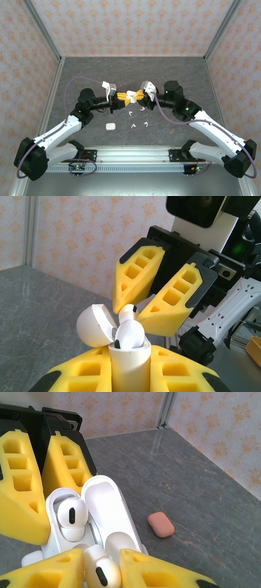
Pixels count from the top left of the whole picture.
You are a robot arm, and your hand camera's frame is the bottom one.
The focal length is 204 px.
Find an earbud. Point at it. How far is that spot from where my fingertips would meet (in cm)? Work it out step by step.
Where the fingertips would meet: at (102, 558), depth ≈ 9.3 cm
Earbud: at (100, 572), depth ≈ 8.4 cm
Forward = object depth − fingertip depth = 8.4 − 9.3 = -0.9 cm
Right of the fingertips ≈ -0.1 cm
Down from the fingertips ≈ 0.2 cm
Total distance = √(forward² + right² + down²) = √((-0.9)² + (-0.1)² + 0.2²) = 0.9 cm
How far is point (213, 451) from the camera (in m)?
0.685
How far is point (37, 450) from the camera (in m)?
0.156
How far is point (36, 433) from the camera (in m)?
0.149
